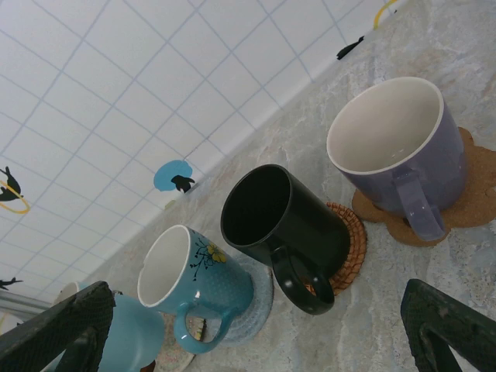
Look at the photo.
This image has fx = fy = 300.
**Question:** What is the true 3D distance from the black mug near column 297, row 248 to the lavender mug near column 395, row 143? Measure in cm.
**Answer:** 13.6 cm

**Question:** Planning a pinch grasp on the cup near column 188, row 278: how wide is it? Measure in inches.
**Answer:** Something like 2.9 in.

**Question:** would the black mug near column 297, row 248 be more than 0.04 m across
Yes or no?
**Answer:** Yes.

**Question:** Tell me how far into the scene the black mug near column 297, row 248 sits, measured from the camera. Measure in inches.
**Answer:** Looks like 9.6 in.

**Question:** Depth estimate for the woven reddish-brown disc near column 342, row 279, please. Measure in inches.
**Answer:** Depth: 10.9 in.

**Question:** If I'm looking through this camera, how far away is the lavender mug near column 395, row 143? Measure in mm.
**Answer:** The camera is 279 mm from the lavender mug near column 395, row 143.

